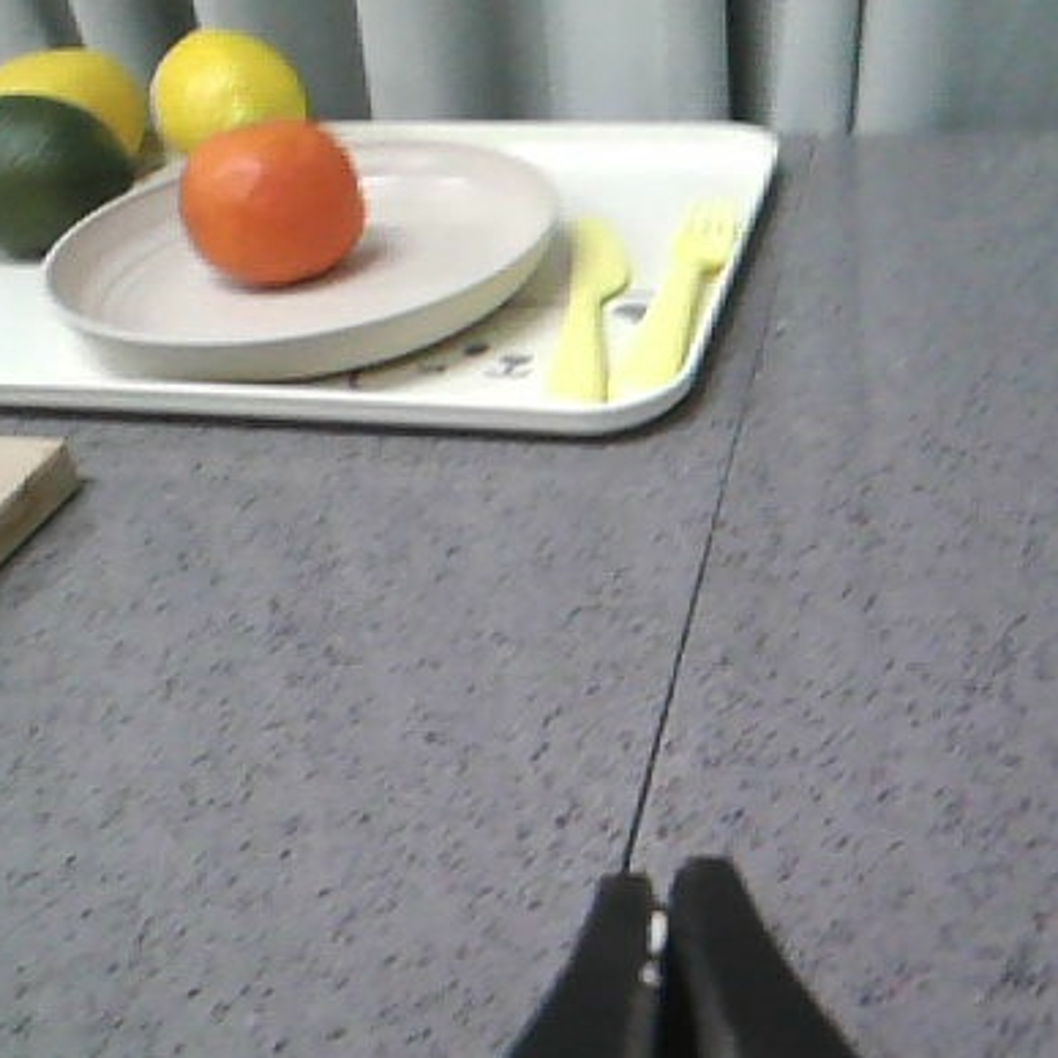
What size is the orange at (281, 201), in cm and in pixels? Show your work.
True size ≈ 6.8 cm
Opposite edges: (186, 225), (358, 182)
Size in the image = √((358 − 186)² + (225 − 182)²) = 177 px
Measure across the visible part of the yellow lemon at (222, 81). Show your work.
True size ≈ 6.4 cm
Opposite edges: (152, 102), (288, 63)
Size in the image = √((288 − 152)² + (102 − 63)²) = 141 px
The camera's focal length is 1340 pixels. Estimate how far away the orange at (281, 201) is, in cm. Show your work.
Distance from the camera = focal length × true size / size in the image = 1340 × 6.8 / 177 = 51.5 cm
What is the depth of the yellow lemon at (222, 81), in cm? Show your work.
Distance from the camera = focal length × true size / size in the image = 1340 × 6.4 / 141 = 60.8 cm
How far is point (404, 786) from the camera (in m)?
0.320
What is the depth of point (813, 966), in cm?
27.2
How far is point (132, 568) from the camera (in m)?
0.402
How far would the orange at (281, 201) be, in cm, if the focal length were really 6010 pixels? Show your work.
Distance from the camera = focal length × true size / size in the image = 6010 × 6.8 / 177 = 230.9 cm
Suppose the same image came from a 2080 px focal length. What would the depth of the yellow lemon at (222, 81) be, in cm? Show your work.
Distance from the camera = focal length × true size / size in the image = 2080 × 6.4 / 141 = 94.4 cm
